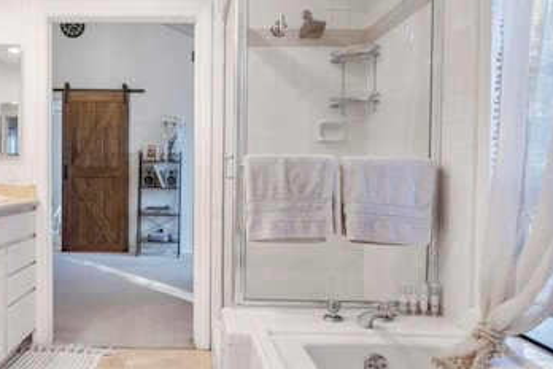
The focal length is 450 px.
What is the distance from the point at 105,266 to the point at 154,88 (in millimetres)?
2364

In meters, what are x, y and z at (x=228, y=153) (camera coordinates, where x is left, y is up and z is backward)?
(0.27, 0.17, -2.44)

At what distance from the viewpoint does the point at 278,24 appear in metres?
2.47

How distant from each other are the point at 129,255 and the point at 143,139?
150 cm

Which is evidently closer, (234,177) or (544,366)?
(544,366)

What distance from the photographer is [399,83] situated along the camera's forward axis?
2326mm

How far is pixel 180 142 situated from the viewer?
5.77 m

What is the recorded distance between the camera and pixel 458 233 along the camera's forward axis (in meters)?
1.91

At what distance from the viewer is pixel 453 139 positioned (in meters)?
1.93

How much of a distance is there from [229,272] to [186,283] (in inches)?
71.8

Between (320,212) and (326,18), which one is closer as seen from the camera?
(320,212)

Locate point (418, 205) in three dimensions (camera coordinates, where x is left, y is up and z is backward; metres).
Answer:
(-0.53, -0.08, -1.91)

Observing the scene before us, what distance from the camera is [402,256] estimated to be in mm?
2224

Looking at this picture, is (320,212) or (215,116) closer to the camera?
(320,212)

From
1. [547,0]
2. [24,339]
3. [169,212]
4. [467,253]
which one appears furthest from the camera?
[169,212]

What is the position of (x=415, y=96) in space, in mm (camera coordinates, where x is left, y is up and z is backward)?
(-593, 393, -2187)

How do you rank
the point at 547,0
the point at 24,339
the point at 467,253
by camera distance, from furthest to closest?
the point at 24,339 → the point at 467,253 → the point at 547,0

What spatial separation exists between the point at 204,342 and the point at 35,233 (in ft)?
3.93

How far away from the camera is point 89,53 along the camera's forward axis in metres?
5.41

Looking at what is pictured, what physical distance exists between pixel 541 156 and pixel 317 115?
4.22ft

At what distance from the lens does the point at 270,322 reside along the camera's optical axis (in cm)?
177

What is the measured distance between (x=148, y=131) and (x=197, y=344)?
11.9 feet

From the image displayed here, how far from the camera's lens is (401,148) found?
2.26 meters
